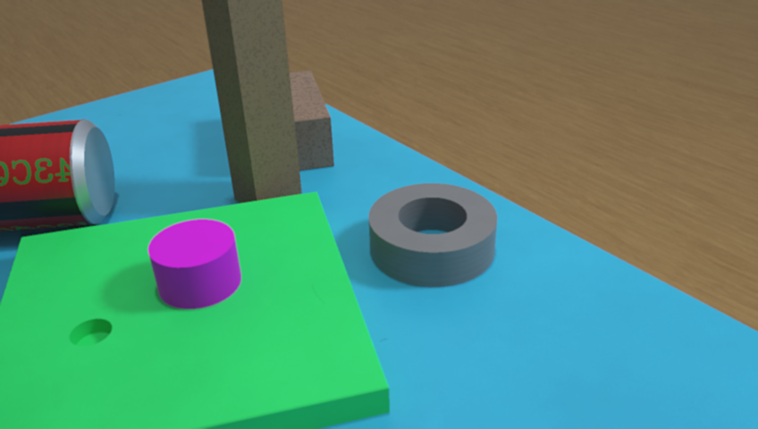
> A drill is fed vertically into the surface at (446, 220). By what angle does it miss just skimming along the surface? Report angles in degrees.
Approximately 0°.
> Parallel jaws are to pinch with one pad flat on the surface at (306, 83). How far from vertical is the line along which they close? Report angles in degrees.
Approximately 0°.
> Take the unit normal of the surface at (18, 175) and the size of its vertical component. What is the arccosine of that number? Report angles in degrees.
Approximately 61°.
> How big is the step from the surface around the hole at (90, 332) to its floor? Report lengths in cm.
Approximately 0.7 cm.
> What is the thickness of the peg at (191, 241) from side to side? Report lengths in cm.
Approximately 3.5 cm.
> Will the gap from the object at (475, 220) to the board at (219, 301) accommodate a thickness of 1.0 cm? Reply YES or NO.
YES.
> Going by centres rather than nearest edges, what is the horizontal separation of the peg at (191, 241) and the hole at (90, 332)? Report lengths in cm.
Approximately 4.7 cm.
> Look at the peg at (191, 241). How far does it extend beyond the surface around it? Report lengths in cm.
Approximately 2.1 cm.
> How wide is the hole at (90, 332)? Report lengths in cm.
Approximately 1.6 cm.
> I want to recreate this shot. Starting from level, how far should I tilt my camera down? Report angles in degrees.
Approximately 32°.
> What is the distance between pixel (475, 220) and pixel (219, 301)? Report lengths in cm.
Approximately 11.9 cm.
